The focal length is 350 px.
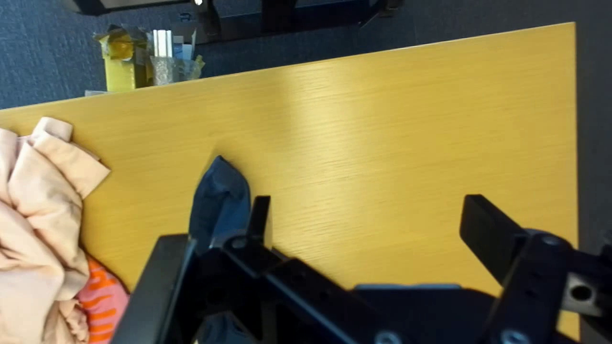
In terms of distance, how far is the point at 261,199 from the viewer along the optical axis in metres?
0.15

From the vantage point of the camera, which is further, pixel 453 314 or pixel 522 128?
pixel 522 128

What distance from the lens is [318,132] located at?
46.6cm

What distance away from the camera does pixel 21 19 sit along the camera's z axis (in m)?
1.11

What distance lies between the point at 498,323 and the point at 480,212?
3.15 inches

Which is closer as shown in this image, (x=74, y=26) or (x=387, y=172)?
(x=387, y=172)

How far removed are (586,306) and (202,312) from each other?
0.12 m

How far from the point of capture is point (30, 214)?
1.336 feet

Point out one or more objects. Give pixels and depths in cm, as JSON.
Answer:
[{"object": "t-shirt", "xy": [218, 205], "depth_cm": 45.4}]

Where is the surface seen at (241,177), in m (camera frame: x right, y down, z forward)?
(-0.080, 0.004, 0.430)

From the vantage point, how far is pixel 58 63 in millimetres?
1140

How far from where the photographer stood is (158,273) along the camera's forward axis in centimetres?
9.9

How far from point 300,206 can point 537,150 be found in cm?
35.1

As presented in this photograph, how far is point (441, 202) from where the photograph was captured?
19.87 inches

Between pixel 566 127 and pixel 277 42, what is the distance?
2.940 feet

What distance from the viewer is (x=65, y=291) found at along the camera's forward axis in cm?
41.8

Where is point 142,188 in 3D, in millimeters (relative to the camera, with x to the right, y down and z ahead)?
(-212, 20, 452)

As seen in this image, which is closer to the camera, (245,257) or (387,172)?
(245,257)
